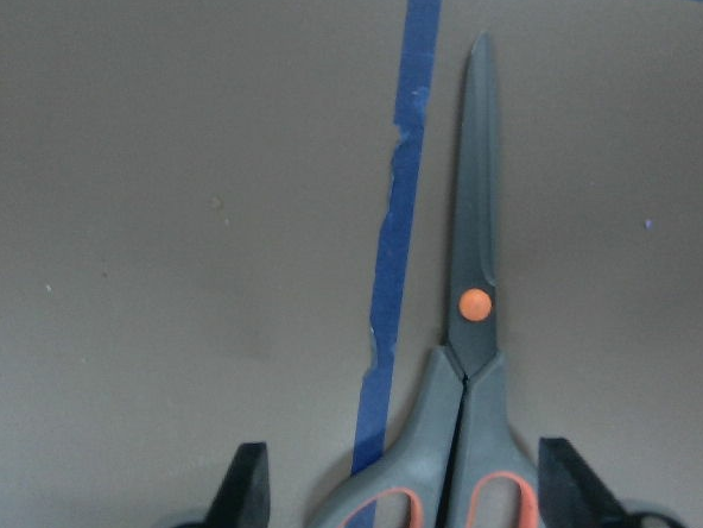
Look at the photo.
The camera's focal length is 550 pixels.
camera to the spot at pixel (x=175, y=395) distance pls
[mm] Leave out the unit.

183

How far apart, point to point, are the spot at pixel (x=50, y=189) and the spot at pixel (x=133, y=387), in mm? Leave out the unit.

68

What distance separates the spot at pixel (x=290, y=398) from the spot at pixel (x=551, y=485), in mm? Leave out the unit.

85

